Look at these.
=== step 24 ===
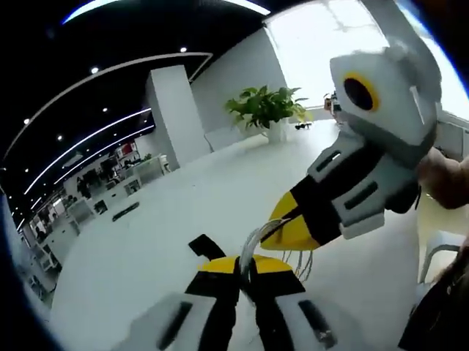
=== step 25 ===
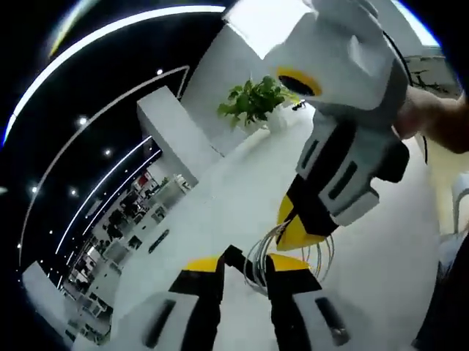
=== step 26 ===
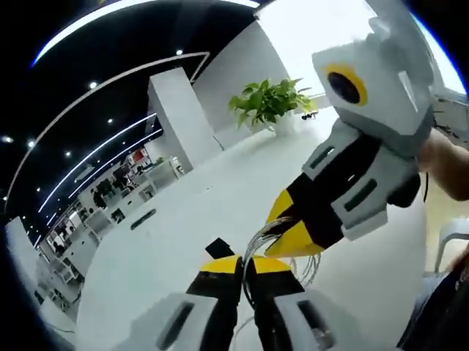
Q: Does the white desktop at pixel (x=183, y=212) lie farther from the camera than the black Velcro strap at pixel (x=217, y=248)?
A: yes
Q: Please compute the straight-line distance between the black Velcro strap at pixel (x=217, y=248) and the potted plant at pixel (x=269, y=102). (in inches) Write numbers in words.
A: twenty-eight inches
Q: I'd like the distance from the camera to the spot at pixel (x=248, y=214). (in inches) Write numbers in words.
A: twelve inches
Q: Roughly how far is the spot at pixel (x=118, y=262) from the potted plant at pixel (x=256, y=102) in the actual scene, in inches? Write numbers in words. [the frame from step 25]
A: one hundred three inches
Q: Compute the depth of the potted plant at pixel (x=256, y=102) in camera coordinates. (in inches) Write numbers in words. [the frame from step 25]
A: twenty-seven inches
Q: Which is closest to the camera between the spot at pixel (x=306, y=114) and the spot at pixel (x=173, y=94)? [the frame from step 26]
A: the spot at pixel (x=306, y=114)
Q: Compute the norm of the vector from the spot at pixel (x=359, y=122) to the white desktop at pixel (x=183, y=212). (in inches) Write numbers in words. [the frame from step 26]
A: nineteen inches
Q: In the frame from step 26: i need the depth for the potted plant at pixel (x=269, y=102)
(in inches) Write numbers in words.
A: twenty-seven inches
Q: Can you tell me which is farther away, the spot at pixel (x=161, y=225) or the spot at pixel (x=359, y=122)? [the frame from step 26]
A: the spot at pixel (x=161, y=225)
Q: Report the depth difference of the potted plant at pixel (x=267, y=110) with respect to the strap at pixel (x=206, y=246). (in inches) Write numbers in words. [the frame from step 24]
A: nineteen inches
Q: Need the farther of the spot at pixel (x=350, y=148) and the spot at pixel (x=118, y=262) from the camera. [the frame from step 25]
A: the spot at pixel (x=118, y=262)
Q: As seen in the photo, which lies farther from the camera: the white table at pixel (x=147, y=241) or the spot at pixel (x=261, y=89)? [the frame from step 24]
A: the spot at pixel (x=261, y=89)
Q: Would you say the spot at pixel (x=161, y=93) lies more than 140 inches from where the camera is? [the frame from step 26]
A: no
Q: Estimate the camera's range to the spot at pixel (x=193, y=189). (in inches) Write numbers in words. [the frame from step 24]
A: nineteen inches
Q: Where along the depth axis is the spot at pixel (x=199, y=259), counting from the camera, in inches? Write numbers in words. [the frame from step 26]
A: nine inches
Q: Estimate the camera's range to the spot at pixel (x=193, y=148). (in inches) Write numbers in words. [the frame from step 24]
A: one hundred six inches
